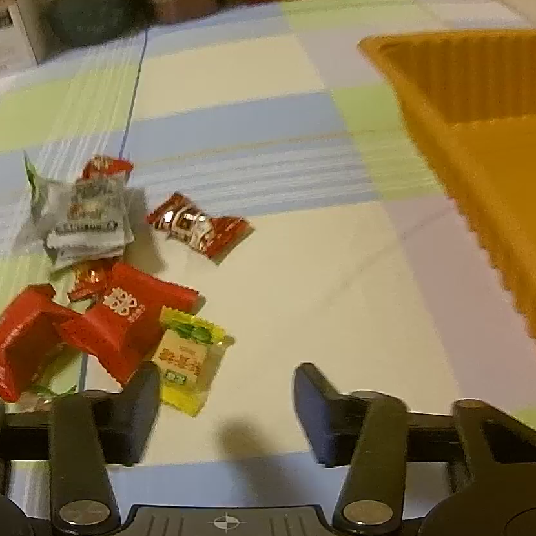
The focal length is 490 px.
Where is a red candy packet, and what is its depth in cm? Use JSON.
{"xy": [121, 328], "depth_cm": 21.0}
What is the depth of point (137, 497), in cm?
18.0
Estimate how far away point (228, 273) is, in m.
0.258
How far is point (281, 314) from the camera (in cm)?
23.3
